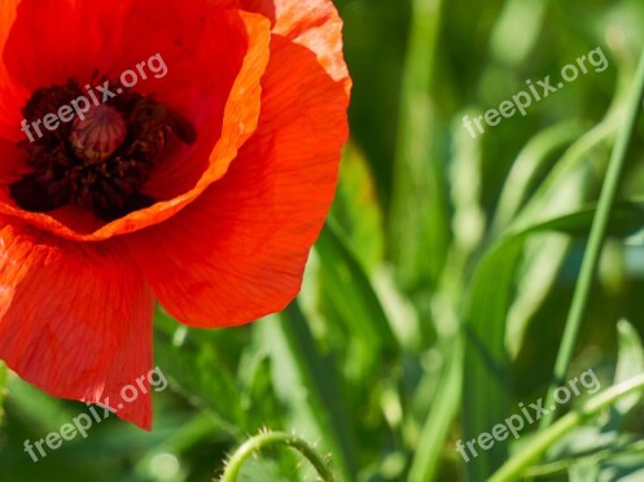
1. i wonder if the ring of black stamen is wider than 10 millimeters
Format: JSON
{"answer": true}
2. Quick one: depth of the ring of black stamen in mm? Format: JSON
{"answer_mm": 294}
